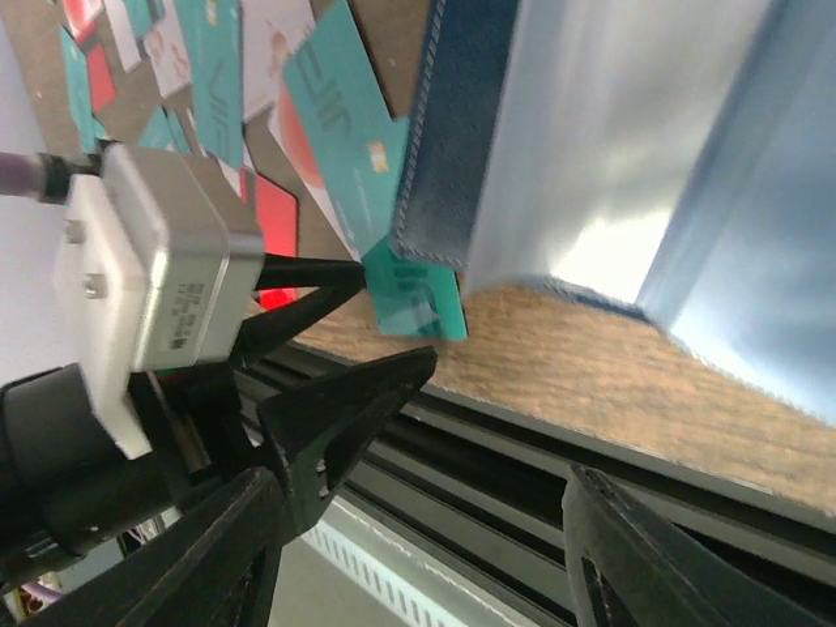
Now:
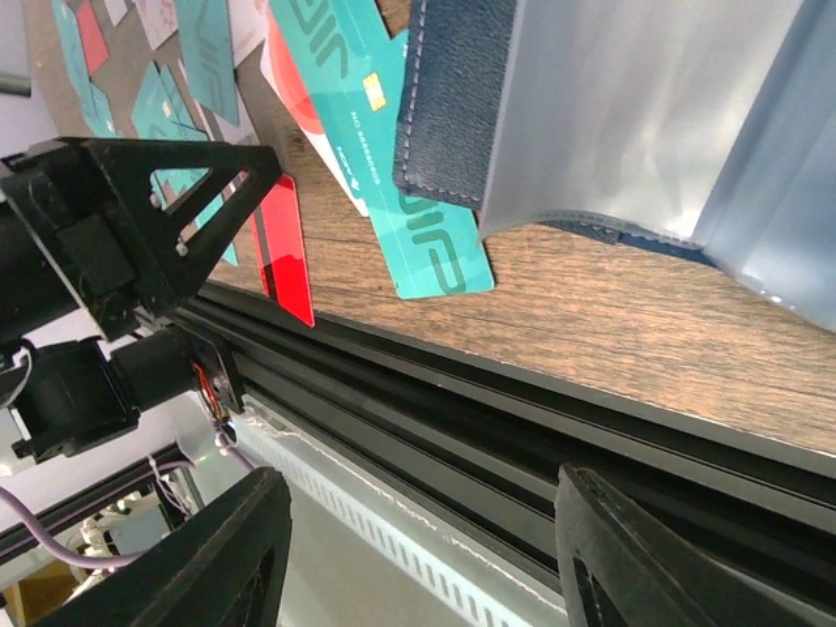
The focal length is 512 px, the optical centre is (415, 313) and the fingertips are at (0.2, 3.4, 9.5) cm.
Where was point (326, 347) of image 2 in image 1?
[312, 380]
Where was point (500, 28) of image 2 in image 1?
[485, 129]
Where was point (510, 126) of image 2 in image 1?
[490, 207]
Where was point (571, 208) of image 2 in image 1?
[539, 273]
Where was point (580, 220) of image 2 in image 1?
[546, 283]
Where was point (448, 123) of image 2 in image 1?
[439, 201]
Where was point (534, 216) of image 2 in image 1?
[509, 279]
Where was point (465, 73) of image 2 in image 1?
[455, 162]
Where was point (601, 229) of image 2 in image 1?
[563, 291]
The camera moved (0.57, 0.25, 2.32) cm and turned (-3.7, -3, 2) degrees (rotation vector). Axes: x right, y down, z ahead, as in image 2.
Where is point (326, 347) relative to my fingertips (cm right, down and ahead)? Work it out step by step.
In image 1: (312, 380)
Lens distortion: small
Corrected for the turn = (312, 380) rotated by (3.7, 3, -2) degrees = (342, 349)
Disparity in x = 342 − 326 = 16 px
Pixels from centre = 342 − 415 = -73 px
Depth = (focal length × move right − pixels from centre × move ahead) / disparity = (512 × 0.57 − (-73) × 2.32) / 16 = (291.84 − (-169.36)) / 16 = 461.2 / 16 = 28.8 cm
Right of the camera = (x − centre x) × depth / focal length = (326 − 415) × 28.8 / 512 = -5.0 cm
Down from the camera = (y − centre y) × depth / focal length = (347 − 313) × 28.8 / 512 = 1.9 cm
From the fingertips = (right, down, depth) − fingertips = (-5.0, 1.9, 28.8) − (0.2, 3.4, 9.5) = (-5.2, -1.5, 19.3) cm
Between the fingers? no
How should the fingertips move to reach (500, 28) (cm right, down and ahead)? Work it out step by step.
In image 1: (485, 129)
Lens distortion: small
Corrected for the turn = (485, 129) rotated by (3.7, 3, -2) degrees = (507, 86)
Disparity in y = 86 − 28 = 58 px
Pixels from centre = 86 − 313 = -227 px
Depth = (focal length × move down − pixels from centre × move ahead) / disparity = (512 × 0.25 − (-227) × 2.32) / 58 = (128 − (-526.64)) / 58 = 654.64 / 58 = 11.3 cm
Right of the camera = (x − centre x) × depth / focal length = (500 − 415) × 11.3 / 512 = 1.9 cm
Down from the camera = (y − centre y) × depth / focal length = (28 − 313) × 11.3 / 512 = -6.3 cm
From the fingertips = (right, down, depth) − fingertips = (1.9, -6.3, 11.3) − (0.2, 3.4, 9.5) = (1.7, -9.7, 1.8) cm
Between the fingers? no
